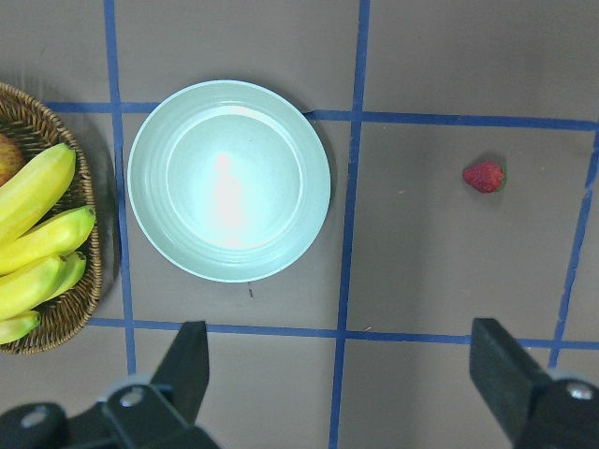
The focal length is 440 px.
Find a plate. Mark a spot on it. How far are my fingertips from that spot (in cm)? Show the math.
Where the fingertips would meet: at (338, 329), depth ≈ 15.9 cm
Plate: at (229, 175), depth ≈ 44.0 cm
Forward = object depth − fingertip depth = 44.0 − 15.9 = 28.1 cm
Right of the fingertips ≈ -8.9 cm
Down from the fingertips ≈ -8.7 cm
Straight-line distance = √(forward² + right² + down²) = √(28.1² + (-8.9)² + (-8.7)²) = 30.7 cm
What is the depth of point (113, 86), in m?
0.428
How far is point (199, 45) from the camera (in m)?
0.417
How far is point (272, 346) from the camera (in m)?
0.494
